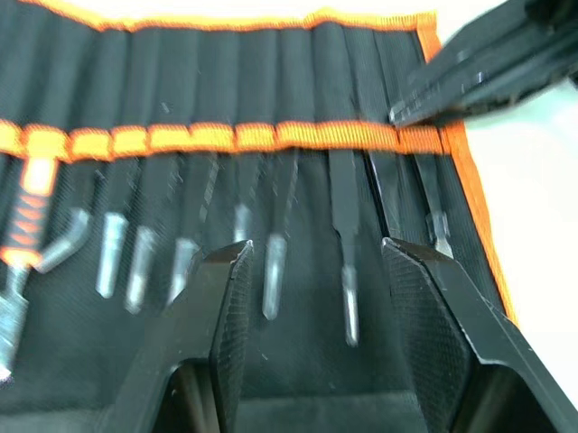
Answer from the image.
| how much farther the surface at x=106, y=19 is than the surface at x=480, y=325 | 96 millimetres |
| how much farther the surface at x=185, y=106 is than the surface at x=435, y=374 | 70 millimetres |
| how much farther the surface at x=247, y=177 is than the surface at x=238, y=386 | 53 millimetres |
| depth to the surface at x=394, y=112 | 139 millimetres |
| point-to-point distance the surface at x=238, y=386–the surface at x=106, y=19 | 165 millimetres |
